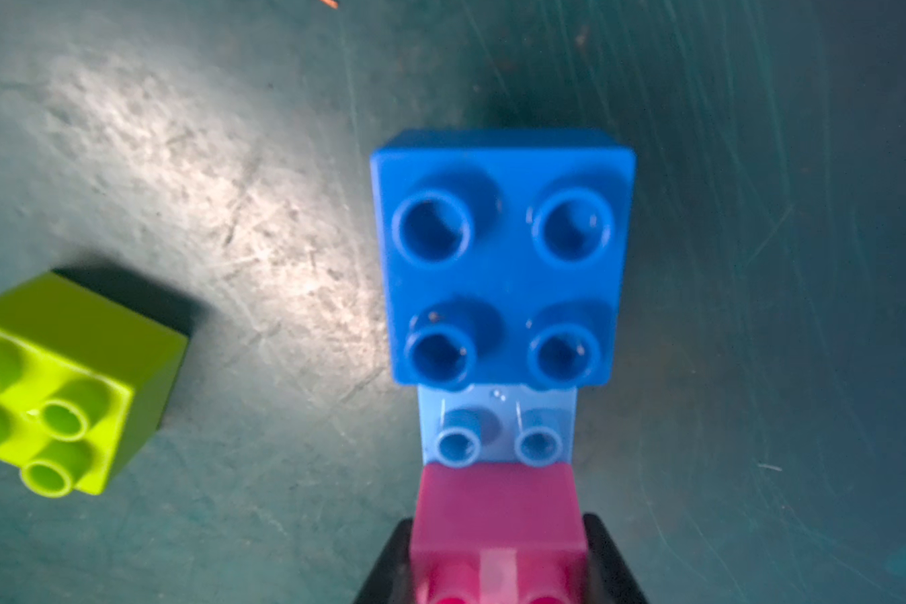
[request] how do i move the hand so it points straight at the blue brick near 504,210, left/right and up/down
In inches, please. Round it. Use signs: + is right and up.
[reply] [+0, +3]
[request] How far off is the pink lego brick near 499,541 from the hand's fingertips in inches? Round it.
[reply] 1
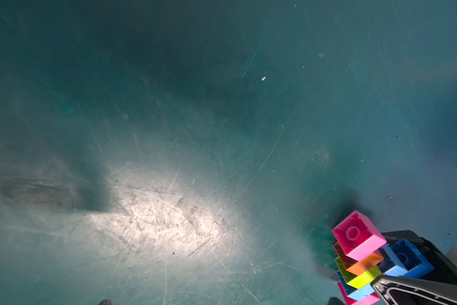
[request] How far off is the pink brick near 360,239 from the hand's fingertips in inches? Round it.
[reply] 6
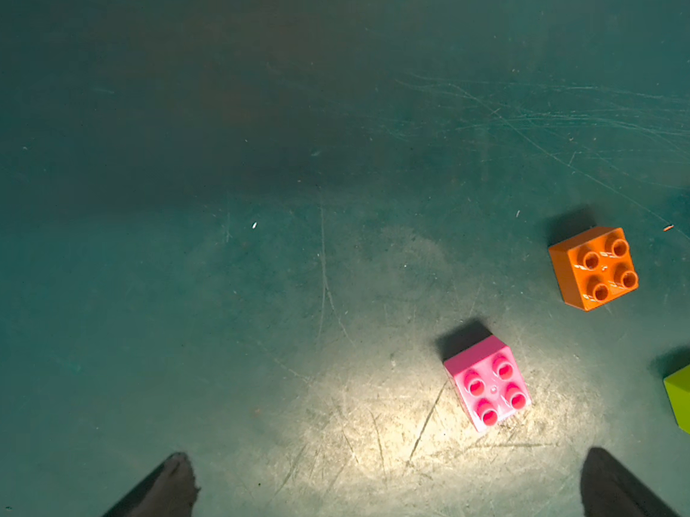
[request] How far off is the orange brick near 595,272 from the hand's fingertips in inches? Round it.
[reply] 6
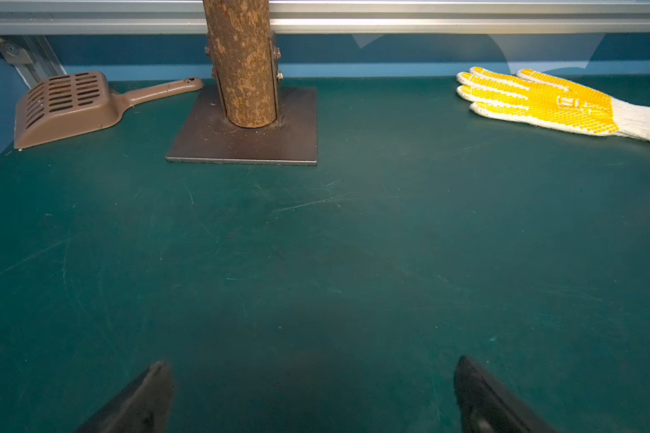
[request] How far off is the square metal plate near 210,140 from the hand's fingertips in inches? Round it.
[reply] 9
